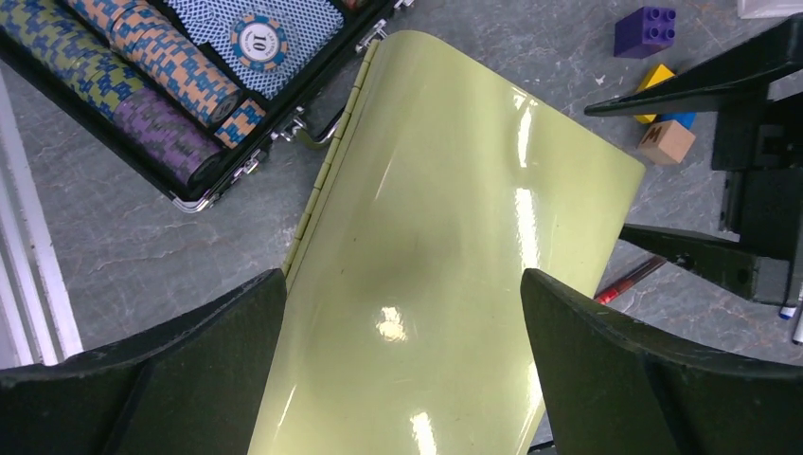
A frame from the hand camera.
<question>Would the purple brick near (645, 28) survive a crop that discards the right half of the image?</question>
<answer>no</answer>
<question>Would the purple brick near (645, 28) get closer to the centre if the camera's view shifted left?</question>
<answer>no</answer>
